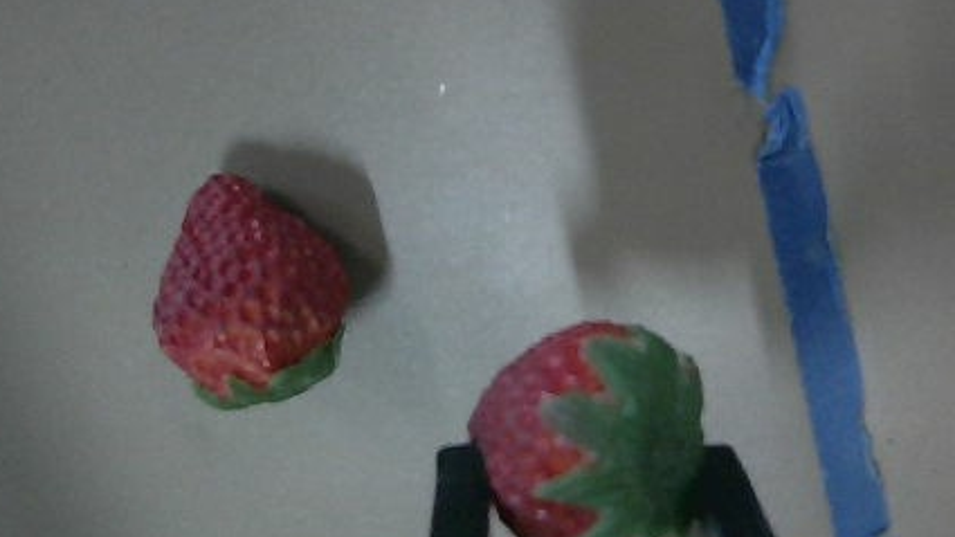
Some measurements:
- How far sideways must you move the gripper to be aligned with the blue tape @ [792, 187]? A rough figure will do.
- right: 0.03 metres
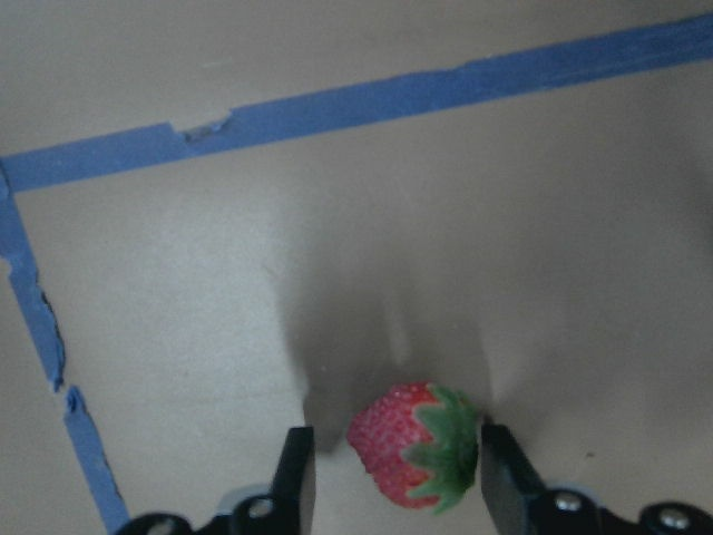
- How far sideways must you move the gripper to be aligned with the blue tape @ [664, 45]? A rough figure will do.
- right: 0.06 metres
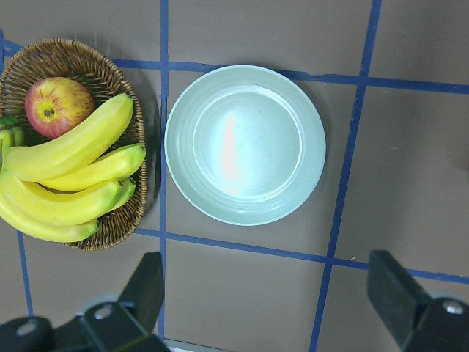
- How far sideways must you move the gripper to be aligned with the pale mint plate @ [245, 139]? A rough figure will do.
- left: 0.01 metres
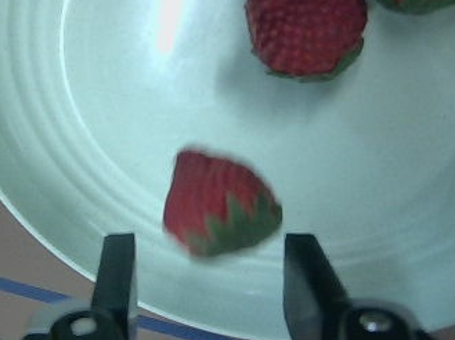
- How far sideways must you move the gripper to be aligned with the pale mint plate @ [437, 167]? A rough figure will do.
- right: 0.07 metres
